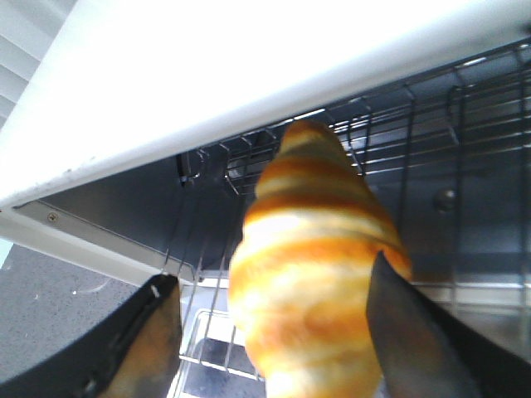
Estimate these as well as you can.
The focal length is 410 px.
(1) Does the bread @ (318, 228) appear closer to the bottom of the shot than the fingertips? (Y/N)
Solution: N
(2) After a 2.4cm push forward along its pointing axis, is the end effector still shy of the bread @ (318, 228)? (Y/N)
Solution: Y
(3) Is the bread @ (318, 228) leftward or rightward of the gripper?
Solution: right
